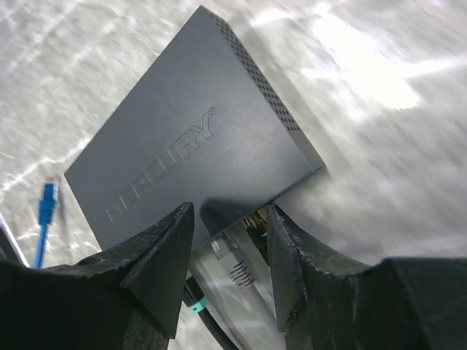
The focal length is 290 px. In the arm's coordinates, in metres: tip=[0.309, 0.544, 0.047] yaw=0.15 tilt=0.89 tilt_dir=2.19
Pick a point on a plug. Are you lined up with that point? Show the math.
Plug: at (237, 251)
Going straight down, the gripper lands at: (228, 209)
Gap right in the image ≈ -0.007 m (as if seen from straight overhead; perspective puts the point's pixel right of the landing spot)
Gap up in the image ≈ -0.032 m
Image right, in the arm's axes = (cos(yaw), sin(yaw)) = (cos(0.15), sin(0.15)) = (0.989, 0.149)
Image up, in the arm's axes = (-sin(yaw), cos(yaw)) = (-0.149, 0.989)
Move = gap right * image right + gap up * image up = -0.007 * (0.989, 0.149) + (-0.032) * (-0.149, 0.989) = (-0.002, -0.033) m
New position = tip + move = (0.309, 0.544) + (-0.002, -0.033) = (0.307, 0.511) m
Distance to move = sqrt((-0.002)^2 + (-0.033)^2) = 0.033 m
Lined up (within 0.02 m)? 0.033 >= 0.02, so no
